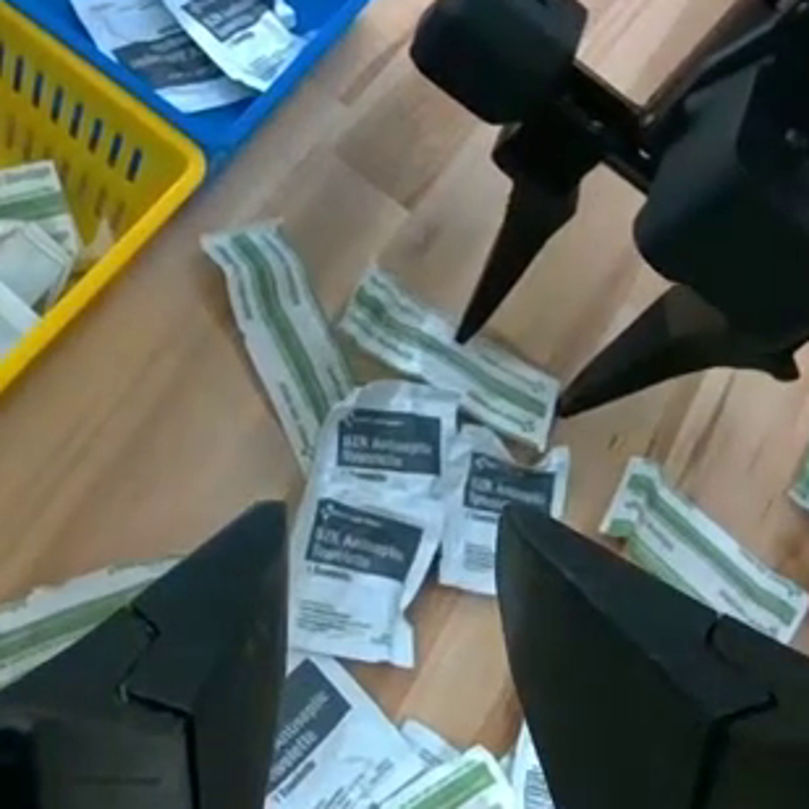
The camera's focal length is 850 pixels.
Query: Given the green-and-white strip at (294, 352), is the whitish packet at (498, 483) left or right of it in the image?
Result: Right.
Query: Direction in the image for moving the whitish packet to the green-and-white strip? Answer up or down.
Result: Up.
